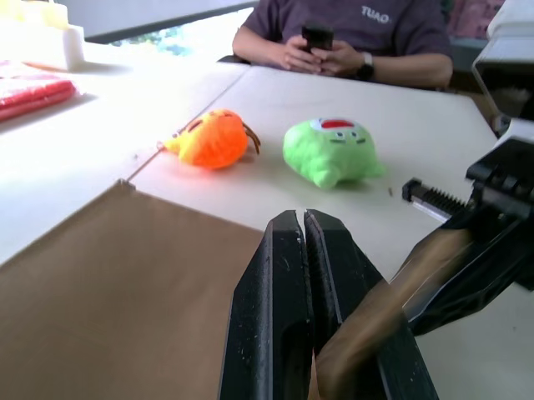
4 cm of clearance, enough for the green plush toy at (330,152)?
no
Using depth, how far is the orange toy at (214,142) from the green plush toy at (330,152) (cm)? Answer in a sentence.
The straight-line distance between the orange toy at (214,142) and the green plush toy at (330,152) is 11.2 cm.
